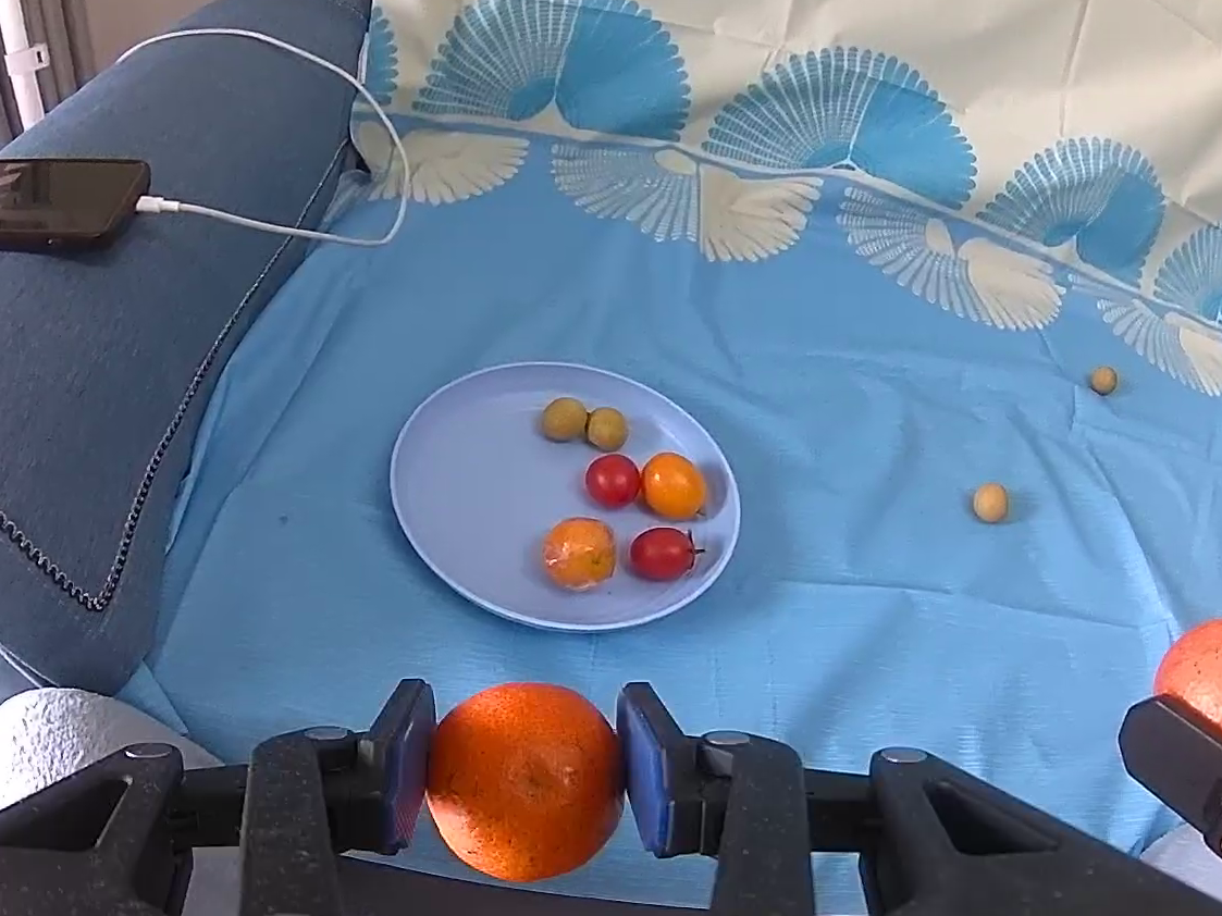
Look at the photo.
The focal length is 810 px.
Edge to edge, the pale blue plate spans 7.9 in.
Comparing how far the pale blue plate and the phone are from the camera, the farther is the pale blue plate.
